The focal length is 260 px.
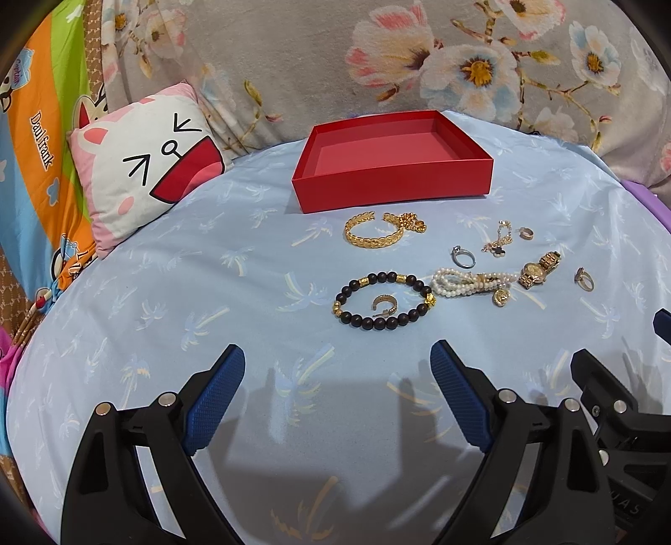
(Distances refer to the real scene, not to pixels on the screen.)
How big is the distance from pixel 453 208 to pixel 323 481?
0.934 feet

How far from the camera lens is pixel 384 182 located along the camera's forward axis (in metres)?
0.27

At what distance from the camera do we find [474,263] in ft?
0.65

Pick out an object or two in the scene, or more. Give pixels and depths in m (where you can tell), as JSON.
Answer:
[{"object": "empty red box", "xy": [390, 185], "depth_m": 0.276}, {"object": "cartoon-face cushion", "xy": [143, 164], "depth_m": 0.371}, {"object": "pearl strand", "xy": [474, 282]}, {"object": "grey floral blanket", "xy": [378, 55], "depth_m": 0.357}, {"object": "gold watch", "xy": [539, 268], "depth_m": 0.172}, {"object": "gold cuff", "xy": [371, 233], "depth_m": 0.256}]

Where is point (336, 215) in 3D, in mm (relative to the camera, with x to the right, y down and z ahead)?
(1, -66, 296)

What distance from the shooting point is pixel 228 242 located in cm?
29.3

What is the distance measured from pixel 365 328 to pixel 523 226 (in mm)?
215

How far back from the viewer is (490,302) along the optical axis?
167 mm

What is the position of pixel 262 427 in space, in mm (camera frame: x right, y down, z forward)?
(-42, 90, 126)

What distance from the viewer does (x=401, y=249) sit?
9.07 inches

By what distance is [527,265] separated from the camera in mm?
179

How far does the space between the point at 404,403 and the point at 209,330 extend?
156 millimetres

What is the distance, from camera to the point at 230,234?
30.9 cm

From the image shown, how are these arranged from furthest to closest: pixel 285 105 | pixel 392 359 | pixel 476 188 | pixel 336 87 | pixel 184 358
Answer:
pixel 285 105, pixel 336 87, pixel 476 188, pixel 184 358, pixel 392 359

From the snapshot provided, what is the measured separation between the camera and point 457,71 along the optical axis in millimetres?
343

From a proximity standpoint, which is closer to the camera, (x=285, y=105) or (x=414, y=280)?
(x=414, y=280)

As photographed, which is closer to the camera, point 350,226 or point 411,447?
point 411,447
